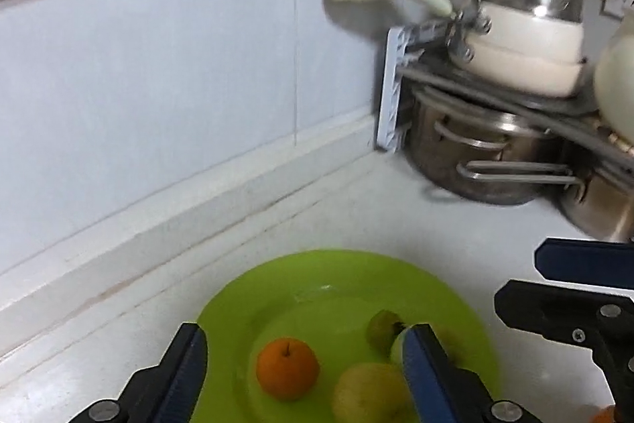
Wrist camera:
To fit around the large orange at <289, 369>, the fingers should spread 40 millimetres.
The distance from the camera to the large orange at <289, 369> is 243 millimetres.
